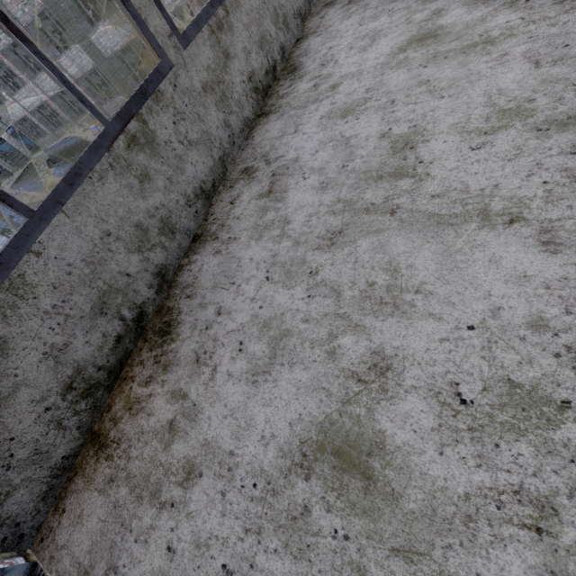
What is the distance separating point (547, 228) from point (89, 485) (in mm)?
2532

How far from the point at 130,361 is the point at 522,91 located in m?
2.85

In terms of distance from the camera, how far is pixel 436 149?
1.66 metres

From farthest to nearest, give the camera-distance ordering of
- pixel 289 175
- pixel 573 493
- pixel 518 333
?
1. pixel 289 175
2. pixel 518 333
3. pixel 573 493

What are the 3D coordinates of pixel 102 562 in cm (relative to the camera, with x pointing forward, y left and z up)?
(130, 84, -124)

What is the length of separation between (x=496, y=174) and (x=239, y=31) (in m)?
2.70

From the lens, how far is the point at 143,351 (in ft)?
6.25

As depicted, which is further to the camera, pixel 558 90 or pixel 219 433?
pixel 558 90

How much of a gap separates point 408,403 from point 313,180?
1.53 m

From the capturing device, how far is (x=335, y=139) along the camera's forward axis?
2.15 meters

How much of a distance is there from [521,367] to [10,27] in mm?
2631

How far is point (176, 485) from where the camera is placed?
1.33 m

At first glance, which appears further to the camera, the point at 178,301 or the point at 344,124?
the point at 344,124

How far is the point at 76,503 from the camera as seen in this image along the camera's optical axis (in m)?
1.53

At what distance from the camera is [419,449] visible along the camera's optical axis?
1004mm

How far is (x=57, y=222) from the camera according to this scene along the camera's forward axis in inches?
61.3

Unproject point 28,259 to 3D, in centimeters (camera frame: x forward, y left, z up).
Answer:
(146, 132, 14)

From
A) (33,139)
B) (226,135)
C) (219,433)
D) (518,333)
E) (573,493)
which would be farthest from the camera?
(33,139)

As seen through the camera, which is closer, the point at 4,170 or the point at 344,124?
the point at 344,124

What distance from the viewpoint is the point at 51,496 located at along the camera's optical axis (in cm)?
159

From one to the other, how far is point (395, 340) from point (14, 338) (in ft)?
5.99

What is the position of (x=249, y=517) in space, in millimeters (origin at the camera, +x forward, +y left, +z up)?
(1133, 150, -901)

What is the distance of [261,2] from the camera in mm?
2959
